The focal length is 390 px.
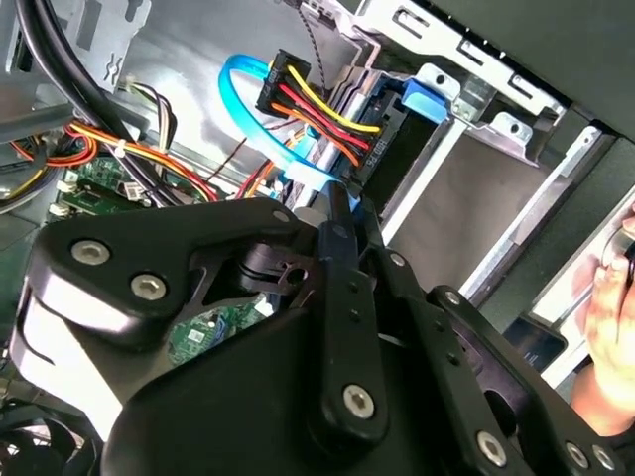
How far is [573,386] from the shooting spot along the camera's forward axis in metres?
0.461

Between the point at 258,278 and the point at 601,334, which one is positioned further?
the point at 601,334

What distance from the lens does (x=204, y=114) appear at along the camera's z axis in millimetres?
294

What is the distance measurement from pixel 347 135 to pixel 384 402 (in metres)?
0.106

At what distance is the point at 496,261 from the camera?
16.3 cm

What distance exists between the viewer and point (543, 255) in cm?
15.5

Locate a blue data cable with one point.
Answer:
(235, 102)

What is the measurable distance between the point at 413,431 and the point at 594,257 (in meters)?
0.376

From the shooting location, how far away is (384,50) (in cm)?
17.4

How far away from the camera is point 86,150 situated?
0.255 meters

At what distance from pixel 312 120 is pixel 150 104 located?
19.1cm

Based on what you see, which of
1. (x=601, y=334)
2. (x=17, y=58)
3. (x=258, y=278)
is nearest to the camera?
(x=258, y=278)

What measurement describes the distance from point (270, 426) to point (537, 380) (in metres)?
0.071

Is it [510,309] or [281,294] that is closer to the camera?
[281,294]

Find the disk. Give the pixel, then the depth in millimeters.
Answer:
[401,129], 155 millimeters

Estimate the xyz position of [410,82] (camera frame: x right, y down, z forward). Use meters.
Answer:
(0.035, -0.057, 0.146)

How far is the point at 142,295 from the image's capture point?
0.226ft

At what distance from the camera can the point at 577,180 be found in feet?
0.478

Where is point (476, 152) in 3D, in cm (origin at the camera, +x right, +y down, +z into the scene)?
(10.2, -5.3, 24.8)
